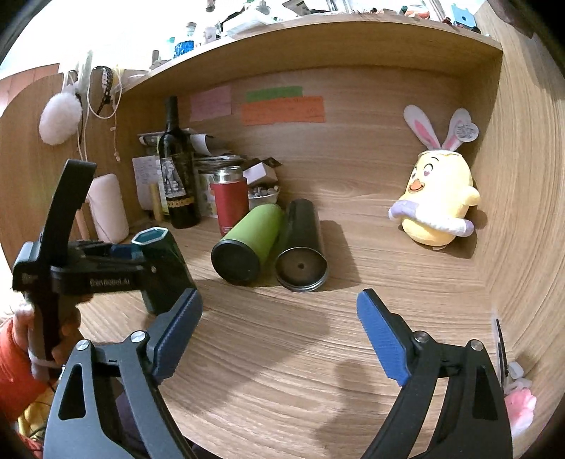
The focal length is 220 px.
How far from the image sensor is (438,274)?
0.26 m

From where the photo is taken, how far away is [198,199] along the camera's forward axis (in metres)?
0.49

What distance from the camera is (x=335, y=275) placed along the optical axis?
0.29 metres

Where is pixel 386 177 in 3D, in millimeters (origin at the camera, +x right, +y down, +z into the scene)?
(242, -127, 434)

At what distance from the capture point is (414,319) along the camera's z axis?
197 mm

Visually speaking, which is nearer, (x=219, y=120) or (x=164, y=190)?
(x=164, y=190)

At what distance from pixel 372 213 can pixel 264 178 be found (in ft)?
0.86

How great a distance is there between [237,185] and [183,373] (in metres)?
0.29

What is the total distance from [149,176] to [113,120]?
0.632 ft

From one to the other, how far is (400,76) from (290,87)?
0.25m

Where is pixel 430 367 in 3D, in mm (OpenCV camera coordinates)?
(54, 47, 53)

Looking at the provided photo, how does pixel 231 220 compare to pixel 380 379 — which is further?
pixel 231 220

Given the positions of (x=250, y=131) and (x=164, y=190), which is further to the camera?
(x=250, y=131)

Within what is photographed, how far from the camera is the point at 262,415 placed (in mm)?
123

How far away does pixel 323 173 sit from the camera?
0.49 meters

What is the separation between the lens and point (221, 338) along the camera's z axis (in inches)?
7.77

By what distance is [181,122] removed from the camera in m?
0.57

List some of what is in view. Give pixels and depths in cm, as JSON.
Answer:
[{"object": "cup", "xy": [162, 265], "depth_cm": 20.0}]
